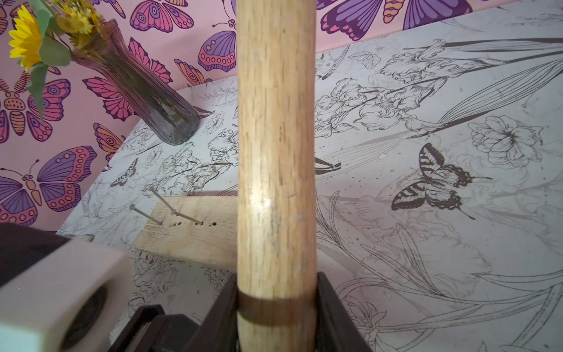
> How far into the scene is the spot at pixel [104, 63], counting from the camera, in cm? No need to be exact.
32
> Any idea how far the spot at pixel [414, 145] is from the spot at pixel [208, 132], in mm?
384
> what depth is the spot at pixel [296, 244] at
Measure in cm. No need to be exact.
8
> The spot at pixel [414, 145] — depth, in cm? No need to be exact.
24
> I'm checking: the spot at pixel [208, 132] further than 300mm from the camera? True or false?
True
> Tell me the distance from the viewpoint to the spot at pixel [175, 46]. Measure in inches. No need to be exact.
22
